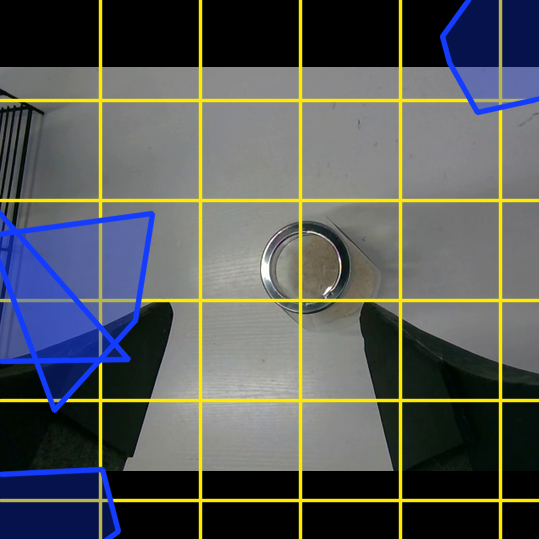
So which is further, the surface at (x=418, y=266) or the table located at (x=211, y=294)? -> The table located at (x=211, y=294)
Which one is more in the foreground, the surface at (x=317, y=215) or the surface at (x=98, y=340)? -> The surface at (x=98, y=340)
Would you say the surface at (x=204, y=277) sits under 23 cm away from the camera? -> No
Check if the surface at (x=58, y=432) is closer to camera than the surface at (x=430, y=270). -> Yes
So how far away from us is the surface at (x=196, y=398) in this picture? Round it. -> Approx. 37 cm
